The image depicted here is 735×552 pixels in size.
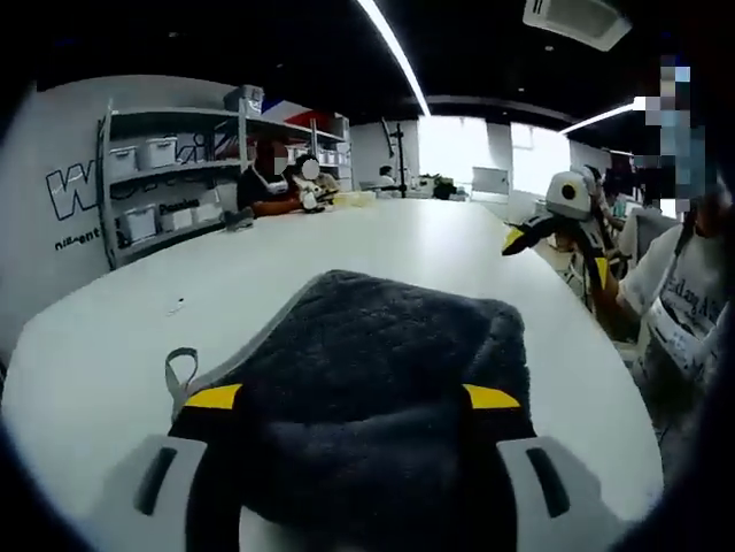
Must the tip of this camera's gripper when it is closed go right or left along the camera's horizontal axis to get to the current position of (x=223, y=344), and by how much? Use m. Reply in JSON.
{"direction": "left", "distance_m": 0.138}

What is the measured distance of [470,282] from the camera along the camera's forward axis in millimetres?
341

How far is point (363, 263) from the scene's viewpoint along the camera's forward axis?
426 millimetres

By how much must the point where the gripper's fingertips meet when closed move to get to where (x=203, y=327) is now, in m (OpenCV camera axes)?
(-0.184, 0.007, 0.114)

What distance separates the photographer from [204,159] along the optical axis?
216.9 cm

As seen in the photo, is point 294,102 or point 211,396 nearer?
point 211,396

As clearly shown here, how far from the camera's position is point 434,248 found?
50.4 centimetres

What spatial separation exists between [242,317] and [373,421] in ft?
0.720

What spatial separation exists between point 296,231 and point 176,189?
7.406 feet

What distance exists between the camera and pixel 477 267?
1.298ft

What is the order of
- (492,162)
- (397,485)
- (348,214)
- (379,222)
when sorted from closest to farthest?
(397,485) → (379,222) → (348,214) → (492,162)

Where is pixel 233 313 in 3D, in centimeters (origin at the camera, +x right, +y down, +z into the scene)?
(-16.0, 4.3, 27.1)

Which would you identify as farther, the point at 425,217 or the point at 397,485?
the point at 425,217

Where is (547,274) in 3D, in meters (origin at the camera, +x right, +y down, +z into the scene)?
(0.349, -0.008, 0.358)

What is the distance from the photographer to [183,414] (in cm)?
6.8

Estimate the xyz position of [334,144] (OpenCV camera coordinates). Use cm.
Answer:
(-55.1, -273.6, 439.3)

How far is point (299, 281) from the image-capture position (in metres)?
0.361

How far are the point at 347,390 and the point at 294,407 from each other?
1.14 inches

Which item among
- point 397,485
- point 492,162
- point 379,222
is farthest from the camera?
point 492,162

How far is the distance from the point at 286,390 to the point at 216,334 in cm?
16.5

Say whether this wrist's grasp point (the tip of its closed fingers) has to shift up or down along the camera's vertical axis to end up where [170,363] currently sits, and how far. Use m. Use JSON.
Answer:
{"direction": "down", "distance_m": 0.034}

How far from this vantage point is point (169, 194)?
5.985ft

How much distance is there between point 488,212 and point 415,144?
4819mm

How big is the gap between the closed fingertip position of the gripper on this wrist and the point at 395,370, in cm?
2.1

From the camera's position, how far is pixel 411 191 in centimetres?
322.8

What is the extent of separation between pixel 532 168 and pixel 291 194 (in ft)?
17.965
